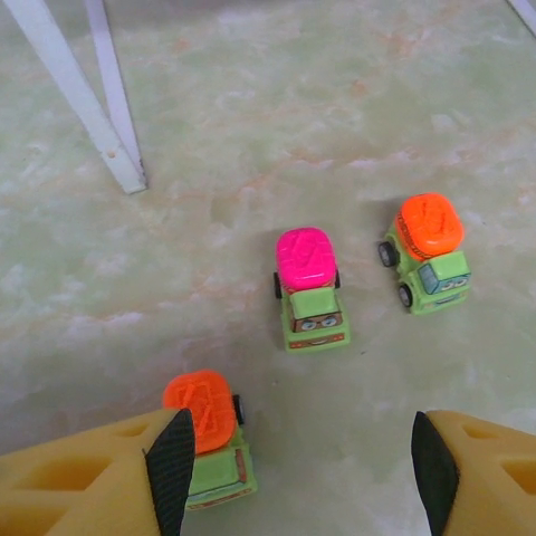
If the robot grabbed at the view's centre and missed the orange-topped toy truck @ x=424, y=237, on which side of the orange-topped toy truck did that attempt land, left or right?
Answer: left
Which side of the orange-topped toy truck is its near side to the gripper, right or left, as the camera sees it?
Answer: left
